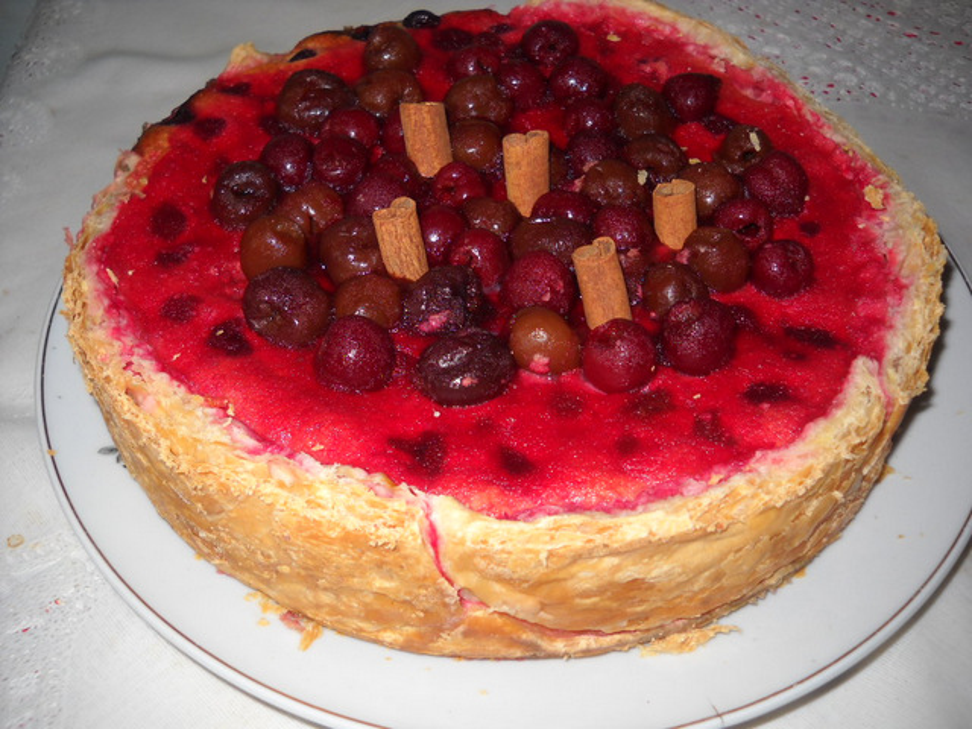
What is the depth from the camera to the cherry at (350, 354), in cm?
27.7
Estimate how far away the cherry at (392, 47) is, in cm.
37.4
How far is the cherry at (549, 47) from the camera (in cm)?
37.3
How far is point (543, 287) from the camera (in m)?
0.284
